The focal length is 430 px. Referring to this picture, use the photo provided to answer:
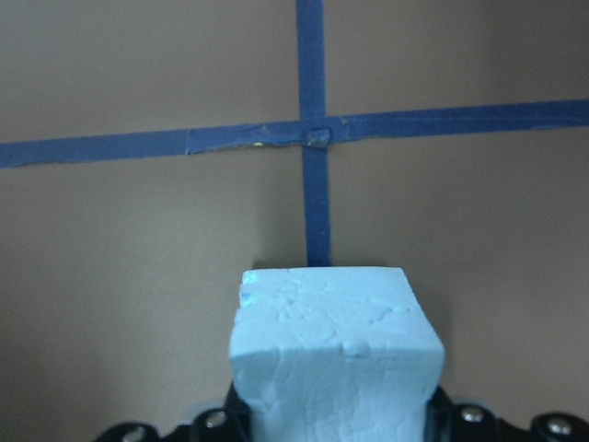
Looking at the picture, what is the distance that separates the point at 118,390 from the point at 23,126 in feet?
0.385

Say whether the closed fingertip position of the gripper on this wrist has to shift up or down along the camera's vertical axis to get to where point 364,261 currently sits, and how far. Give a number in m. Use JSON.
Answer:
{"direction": "up", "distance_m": 0.041}

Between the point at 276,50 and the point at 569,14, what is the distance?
10.8cm

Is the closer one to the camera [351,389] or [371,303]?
[351,389]

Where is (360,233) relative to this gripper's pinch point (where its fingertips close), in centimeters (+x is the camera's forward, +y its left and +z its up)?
(1.1, -1.4, 5.3)

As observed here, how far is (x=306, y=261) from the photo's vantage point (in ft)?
0.569

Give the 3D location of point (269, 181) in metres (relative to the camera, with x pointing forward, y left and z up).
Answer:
(0.169, 0.011, 0.016)

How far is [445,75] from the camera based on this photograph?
0.160m

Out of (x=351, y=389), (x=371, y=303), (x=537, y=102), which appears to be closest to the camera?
(x=351, y=389)

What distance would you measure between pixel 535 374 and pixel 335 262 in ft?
0.311

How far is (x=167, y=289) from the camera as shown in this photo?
0.585ft

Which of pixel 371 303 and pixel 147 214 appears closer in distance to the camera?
pixel 371 303

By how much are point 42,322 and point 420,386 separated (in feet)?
0.517

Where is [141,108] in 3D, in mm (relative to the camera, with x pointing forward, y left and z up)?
(167, 61, 44)

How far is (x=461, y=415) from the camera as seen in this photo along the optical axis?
0.105 metres

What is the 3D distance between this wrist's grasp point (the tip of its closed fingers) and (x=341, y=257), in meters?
0.045

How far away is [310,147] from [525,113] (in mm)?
82

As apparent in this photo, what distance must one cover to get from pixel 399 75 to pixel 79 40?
12.4 centimetres

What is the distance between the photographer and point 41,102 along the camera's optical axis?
16.9 centimetres

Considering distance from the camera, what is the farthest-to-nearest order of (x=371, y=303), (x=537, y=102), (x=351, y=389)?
(x=537, y=102), (x=371, y=303), (x=351, y=389)

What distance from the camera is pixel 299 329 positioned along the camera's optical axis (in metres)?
0.122

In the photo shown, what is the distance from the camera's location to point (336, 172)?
167 millimetres

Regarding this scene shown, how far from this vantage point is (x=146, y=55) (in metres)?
0.164

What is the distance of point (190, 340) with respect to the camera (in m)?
0.181

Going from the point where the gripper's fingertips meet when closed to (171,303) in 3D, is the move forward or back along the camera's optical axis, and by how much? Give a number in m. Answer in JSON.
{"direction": "forward", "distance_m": 0.019}

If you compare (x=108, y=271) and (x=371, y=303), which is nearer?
(x=371, y=303)

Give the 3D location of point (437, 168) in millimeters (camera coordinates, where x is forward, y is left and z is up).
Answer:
(165, -54, 20)
